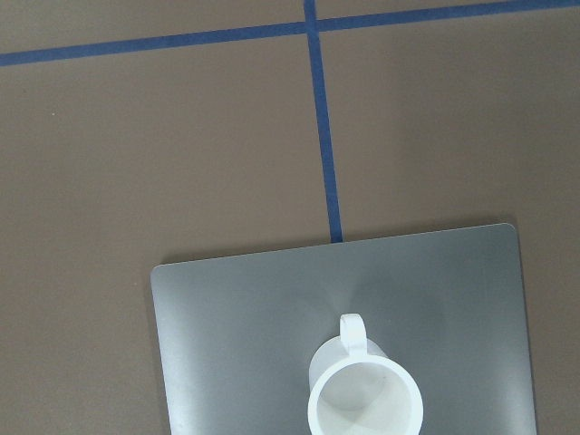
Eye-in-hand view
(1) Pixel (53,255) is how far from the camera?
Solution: Approx. 348 millimetres
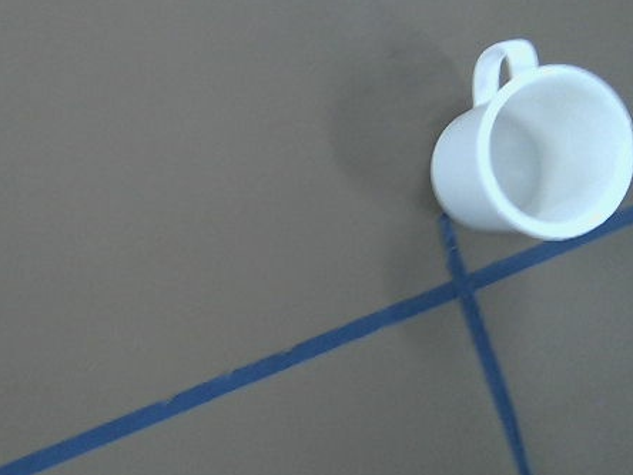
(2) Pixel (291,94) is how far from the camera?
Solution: Approx. 347 millimetres
